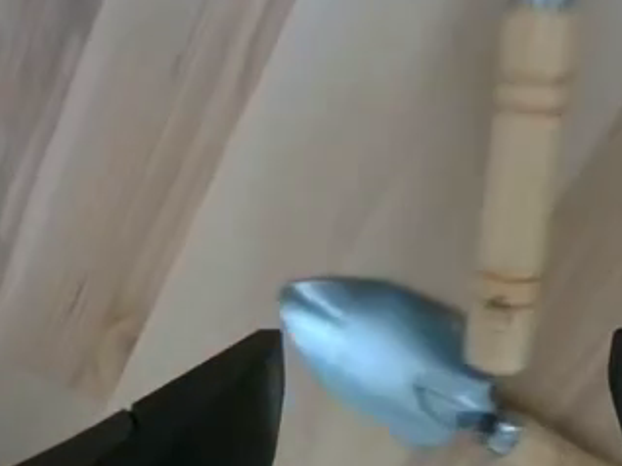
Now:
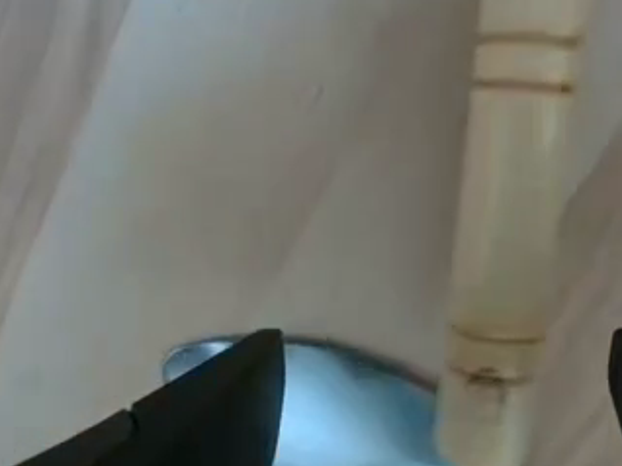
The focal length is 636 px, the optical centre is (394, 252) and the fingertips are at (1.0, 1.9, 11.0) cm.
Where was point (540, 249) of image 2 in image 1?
[540, 221]
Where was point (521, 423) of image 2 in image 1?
[524, 336]
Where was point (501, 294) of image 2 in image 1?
[511, 251]
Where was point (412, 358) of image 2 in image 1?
[449, 294]
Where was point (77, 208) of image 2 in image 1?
[228, 185]
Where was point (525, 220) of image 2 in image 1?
[528, 200]
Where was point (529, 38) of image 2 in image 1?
[529, 81]
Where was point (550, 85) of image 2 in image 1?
[545, 110]
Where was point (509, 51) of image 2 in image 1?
[516, 89]
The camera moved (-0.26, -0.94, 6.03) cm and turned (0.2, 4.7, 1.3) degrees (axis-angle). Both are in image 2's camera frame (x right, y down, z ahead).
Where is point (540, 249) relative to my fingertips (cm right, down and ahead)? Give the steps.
In image 1: (540, 221)
Lens distortion: small
Without the rotation = (540, 221) rotated by (-0.2, -4.7, -1.3) degrees = (485, 221)
Shift in x = 485 - 540 = -55 px
Pixels from centre = 485 - 394 = 91 px
Depth = (focal length · move right - pixels from centre · move ahead) / shift = (636 · (-0.26) - 91 · 6.03) / (-55) = (-165.36 - 548.73) / (-55) = -714.09 / (-55) = 13.0 cm
Right of the camera = (x - centre x) · depth / focal length = (540 - 394) · 13.0 / 636 = 3.0 cm
Down from the camera = (y - centre y) · depth / focal length = (249 - 252) · 13.0 / 636 = -0.1 cm
From the fingertips = (right, down, depth) - fingertips = (3.0, -0.1, 13.0) - (1.0, 1.9, 11.0) = (2.0, -2.0, 2.0) cm
Would the fingertips close on that exact spot? no
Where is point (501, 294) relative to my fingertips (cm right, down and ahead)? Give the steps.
In image 1: (511, 251)
Lens distortion: small
Without the rotation = (511, 251) rotated by (-0.2, -4.7, -1.3) degrees = (458, 251)
Shift in x = 458 - 501 = -43 px
Pixels from centre = 458 - 394 = 64 px
Depth = (focal length · move right - pixels from centre · move ahead) / shift = (636 · (-0.26) - 64 · 6.03) / (-43) = (-165.36 - 385.92) / (-43) = -551.28 / (-43) = 12.8 cm
Right of the camera = (x - centre x) · depth / focal length = (501 - 394) · 12.8 / 636 = 2.2 cm
Down from the camera = (y - centre y) · depth / focal length = (294 - 252) · 12.8 / 636 = 0.8 cm
From the fingertips = (right, down, depth) - fingertips = (2.2, 0.8, 12.8) - (1.0, 1.9, 11.0) = (1.2, -1.1, 1.8) cm
Would the fingertips close on that exact spot? no
